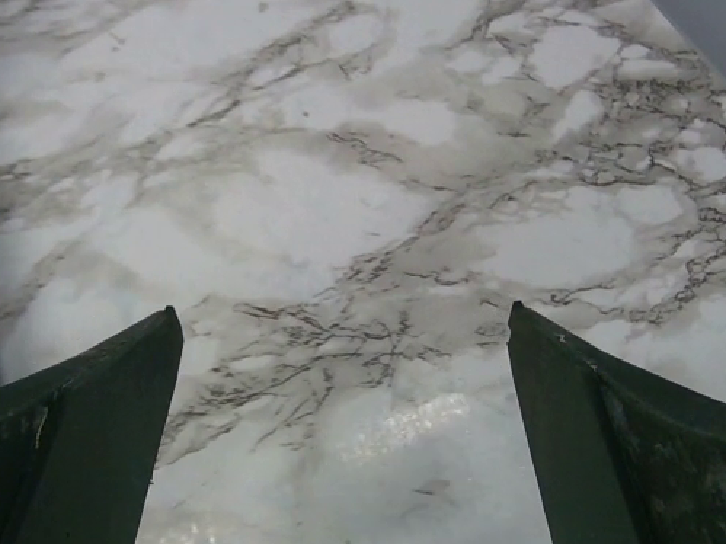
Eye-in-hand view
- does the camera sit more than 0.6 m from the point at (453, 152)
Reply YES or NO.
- NO.
